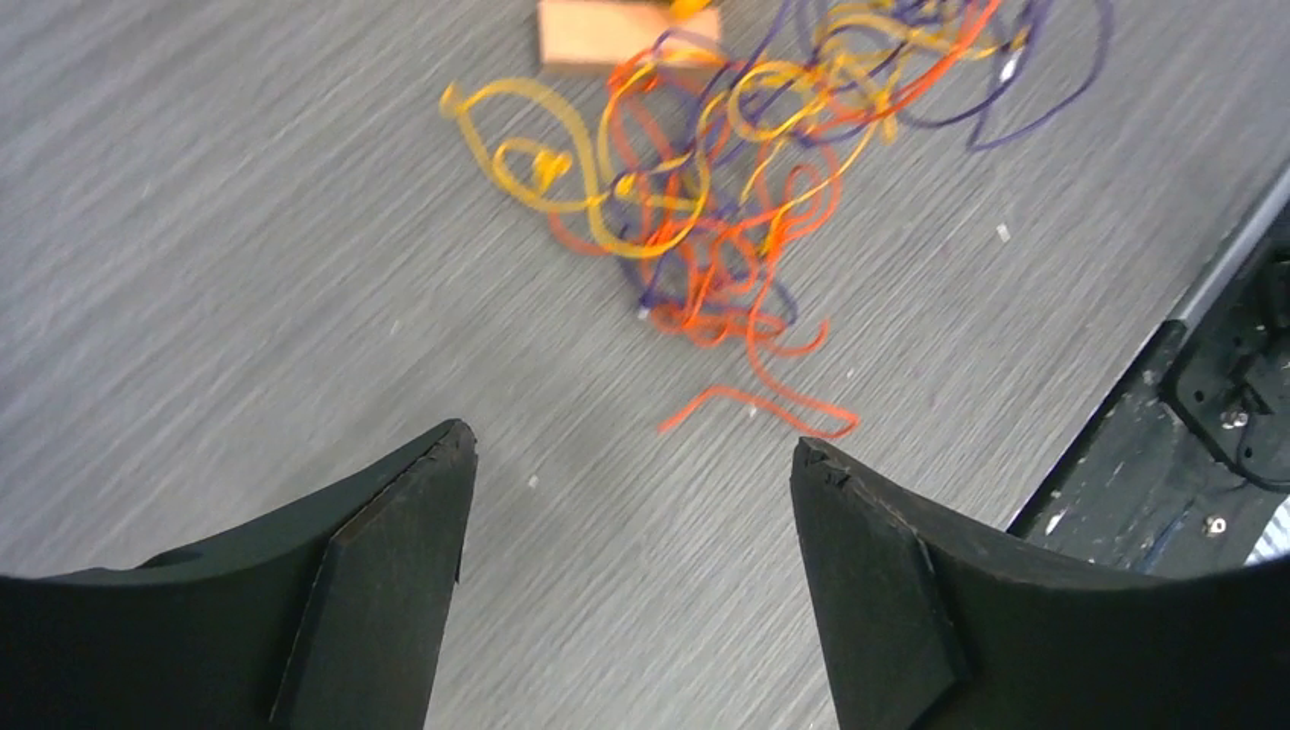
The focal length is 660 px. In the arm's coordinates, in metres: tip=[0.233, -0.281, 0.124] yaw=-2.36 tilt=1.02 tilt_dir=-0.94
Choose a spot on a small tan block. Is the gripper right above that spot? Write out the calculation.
Small tan block: pixel (603, 34)
Where the gripper would land: (569, 448)
Offset right in the picture ≈ 0.009 m
Offset up in the picture ≈ 0.166 m
Picture right, in the arm's axes = (cos(yaw), sin(yaw)) = (cos(-2.36), sin(-2.36)) = (-0.710, -0.704)
Picture up, in the arm's axes = (-sin(yaw), cos(yaw)) = (0.704, -0.710)
Move = offset right · picture right + offset up · picture up = 0.009 · (-0.710, -0.704) + 0.166 · (0.704, -0.710) = (0.110, -0.124) m
Goal = tip + move = (0.233, -0.281) + (0.110, -0.124) = (0.343, -0.405) m
Length of the move = √(0.110² + (-0.124)²) = 0.166 m
Lined up (within 0.02 m)? 0.166 ≥ 0.02, so no
